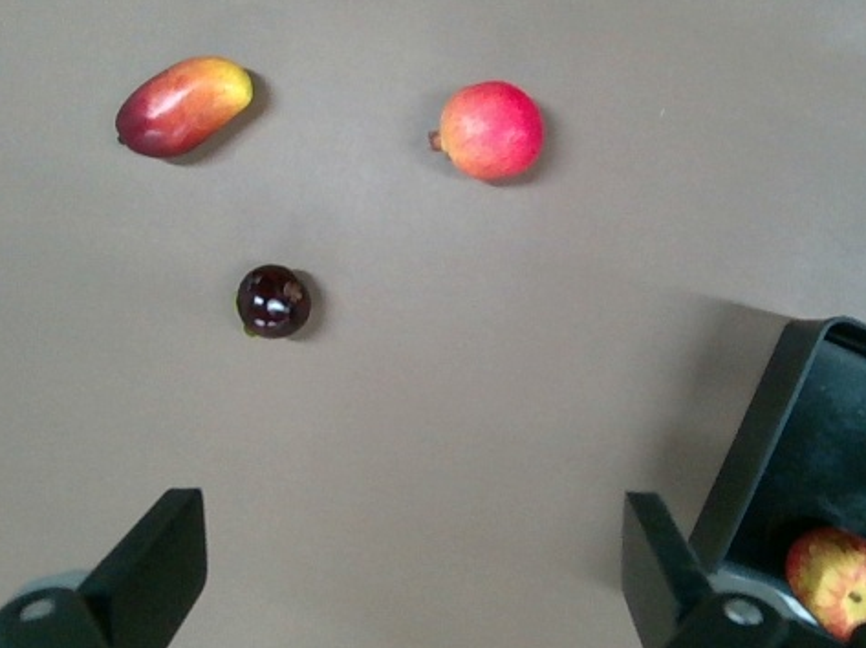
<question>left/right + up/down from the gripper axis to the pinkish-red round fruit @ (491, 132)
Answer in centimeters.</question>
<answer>3.4 cm to the right and 12.4 cm up.</answer>
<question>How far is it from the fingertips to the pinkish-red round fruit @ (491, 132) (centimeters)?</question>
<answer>~38.7 cm.</answer>
